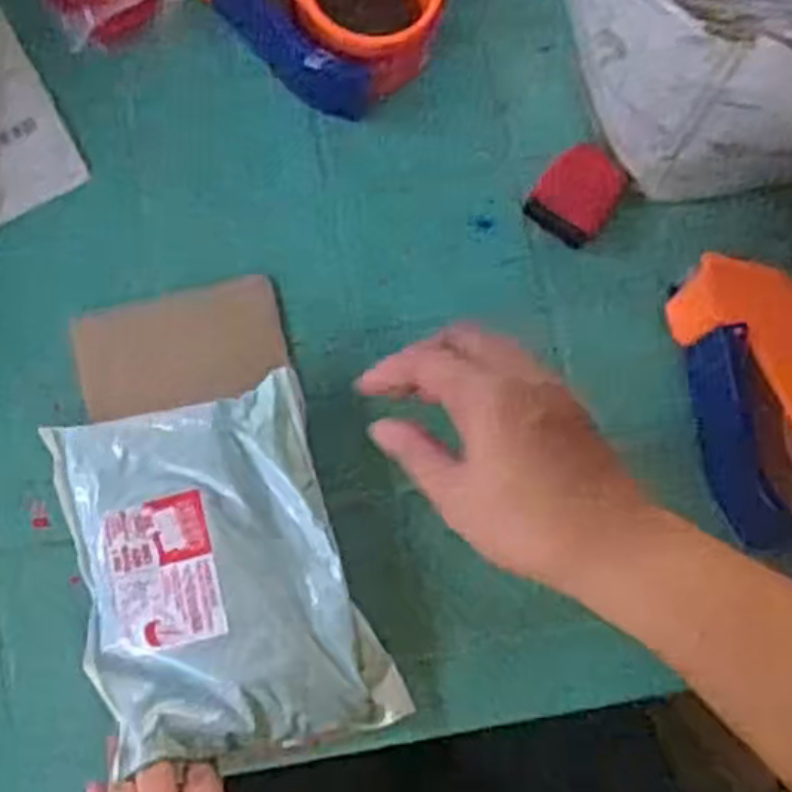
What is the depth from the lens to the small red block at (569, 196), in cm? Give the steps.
Edge pixels: (608, 152), (547, 232)
Physical size across the line of sight ≈ 5.7 cm
Size in pixels = √((608 - 547)² + (232 - 152)²) = 101 px
Focal length ≈ 1010 px
Distance = focal length × physical size / size in pixels = 1010 × 5.7 / 101 = 57.0 cm
